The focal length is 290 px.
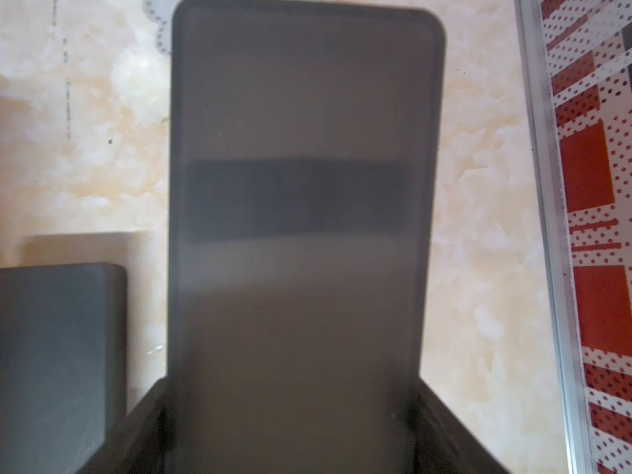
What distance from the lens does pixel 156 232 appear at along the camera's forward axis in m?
0.19

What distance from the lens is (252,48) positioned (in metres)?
0.07

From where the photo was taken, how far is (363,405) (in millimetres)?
79

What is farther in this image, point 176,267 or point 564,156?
point 564,156

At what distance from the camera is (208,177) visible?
0.232 feet

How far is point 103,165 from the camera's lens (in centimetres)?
19.1

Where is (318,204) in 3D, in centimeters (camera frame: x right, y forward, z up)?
(0.0, 7.6, 0.8)

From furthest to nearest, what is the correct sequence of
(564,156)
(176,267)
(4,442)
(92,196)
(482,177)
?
(564,156)
(482,177)
(92,196)
(4,442)
(176,267)

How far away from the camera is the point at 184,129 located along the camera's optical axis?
2.74 inches

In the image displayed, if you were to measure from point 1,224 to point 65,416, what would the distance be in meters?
0.13

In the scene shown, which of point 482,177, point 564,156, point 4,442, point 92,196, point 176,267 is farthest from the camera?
point 564,156

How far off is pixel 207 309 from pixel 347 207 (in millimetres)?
43

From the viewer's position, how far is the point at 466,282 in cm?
22.7

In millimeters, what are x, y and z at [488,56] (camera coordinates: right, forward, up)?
(138, 254, 138)

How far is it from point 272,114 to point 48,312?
0.579 ft

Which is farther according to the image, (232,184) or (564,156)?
(564,156)

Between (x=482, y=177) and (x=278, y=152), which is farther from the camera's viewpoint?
(x=482, y=177)

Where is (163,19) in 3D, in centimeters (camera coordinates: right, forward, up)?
(-11.5, 20.8, 15.3)

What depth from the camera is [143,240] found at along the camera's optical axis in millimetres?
190

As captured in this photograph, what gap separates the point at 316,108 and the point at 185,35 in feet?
0.12

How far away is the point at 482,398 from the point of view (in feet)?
0.72

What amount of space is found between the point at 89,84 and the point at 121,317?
0.16 metres

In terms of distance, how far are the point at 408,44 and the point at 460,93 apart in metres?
0.20
